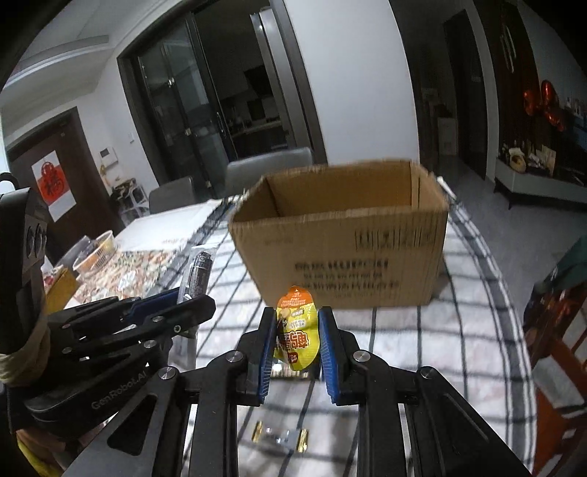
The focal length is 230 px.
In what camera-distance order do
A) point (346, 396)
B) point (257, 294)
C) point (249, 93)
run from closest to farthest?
point (346, 396) < point (257, 294) < point (249, 93)

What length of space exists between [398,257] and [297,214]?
204 millimetres

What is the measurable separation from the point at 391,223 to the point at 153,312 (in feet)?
0.689

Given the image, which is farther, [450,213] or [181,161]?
[181,161]

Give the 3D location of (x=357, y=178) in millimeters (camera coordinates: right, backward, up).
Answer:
(90, -315, 110)

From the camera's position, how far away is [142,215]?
1841 mm

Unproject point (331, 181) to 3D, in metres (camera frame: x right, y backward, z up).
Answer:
(0.052, -0.328, 0.107)

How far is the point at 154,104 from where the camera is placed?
1374 millimetres

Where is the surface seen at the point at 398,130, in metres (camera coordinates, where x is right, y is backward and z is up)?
(0.598, -1.099, 0.723)

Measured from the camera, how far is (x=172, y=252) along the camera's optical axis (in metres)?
0.572

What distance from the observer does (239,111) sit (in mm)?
3272

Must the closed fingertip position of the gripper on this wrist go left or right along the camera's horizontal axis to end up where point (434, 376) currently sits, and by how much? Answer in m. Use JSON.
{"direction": "right", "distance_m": 0.048}

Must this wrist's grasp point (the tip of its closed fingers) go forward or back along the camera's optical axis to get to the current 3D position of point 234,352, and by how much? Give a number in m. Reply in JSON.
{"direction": "back", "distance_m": 0.050}

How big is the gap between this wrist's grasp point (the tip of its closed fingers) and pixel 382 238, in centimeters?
12.2

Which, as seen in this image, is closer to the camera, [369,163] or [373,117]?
[369,163]

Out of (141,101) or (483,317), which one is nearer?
(483,317)

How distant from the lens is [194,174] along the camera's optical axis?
5.855 ft

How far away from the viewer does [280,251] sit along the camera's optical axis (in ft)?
0.802

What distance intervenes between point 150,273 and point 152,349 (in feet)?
1.786

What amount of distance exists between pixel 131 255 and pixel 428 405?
2.900 feet

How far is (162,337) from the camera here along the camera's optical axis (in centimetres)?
9.8

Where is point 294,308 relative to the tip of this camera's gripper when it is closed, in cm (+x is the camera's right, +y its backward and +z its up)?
(-0.2, 0.9, 0.6)

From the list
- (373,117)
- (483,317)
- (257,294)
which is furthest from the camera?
(373,117)

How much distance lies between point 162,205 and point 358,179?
982 mm

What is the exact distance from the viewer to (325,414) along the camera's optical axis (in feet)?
0.633

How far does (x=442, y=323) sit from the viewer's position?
0.235 m

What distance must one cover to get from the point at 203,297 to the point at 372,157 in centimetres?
138.3
